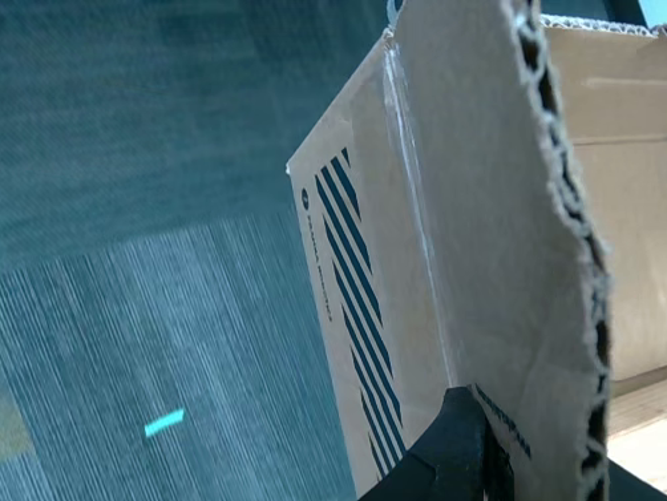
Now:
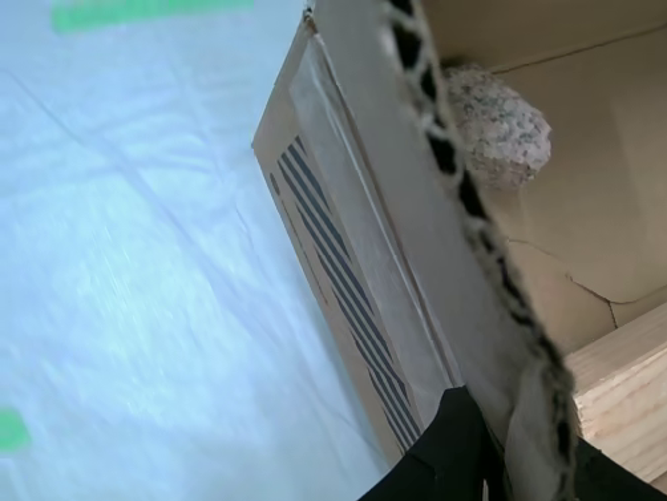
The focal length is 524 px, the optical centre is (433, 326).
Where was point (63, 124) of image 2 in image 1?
out of view
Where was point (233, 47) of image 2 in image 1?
out of view
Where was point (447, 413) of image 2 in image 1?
on the gripper
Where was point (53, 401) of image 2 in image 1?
out of view
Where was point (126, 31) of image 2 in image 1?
out of view
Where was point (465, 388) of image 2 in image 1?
on the gripper
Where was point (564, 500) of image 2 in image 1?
on the gripper
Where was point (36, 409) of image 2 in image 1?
out of view
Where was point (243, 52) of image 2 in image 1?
out of view
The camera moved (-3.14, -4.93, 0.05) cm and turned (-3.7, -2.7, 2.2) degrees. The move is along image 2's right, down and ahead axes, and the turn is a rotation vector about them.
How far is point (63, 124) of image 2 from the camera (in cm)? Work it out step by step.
In image 1: out of view, so can't triangulate
Estimated depth ≈ 20.4 cm
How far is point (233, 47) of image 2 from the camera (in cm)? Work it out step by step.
In image 1: out of view, so can't triangulate
Estimated depth ≈ 23.2 cm
